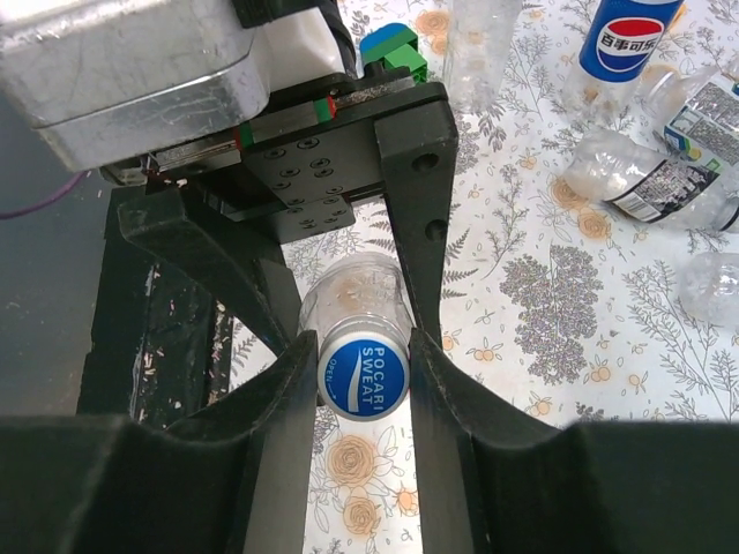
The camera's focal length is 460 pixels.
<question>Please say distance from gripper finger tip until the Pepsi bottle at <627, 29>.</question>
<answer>Looks like 14.8 in.</answer>
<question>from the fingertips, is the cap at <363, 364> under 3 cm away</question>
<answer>Yep.</answer>
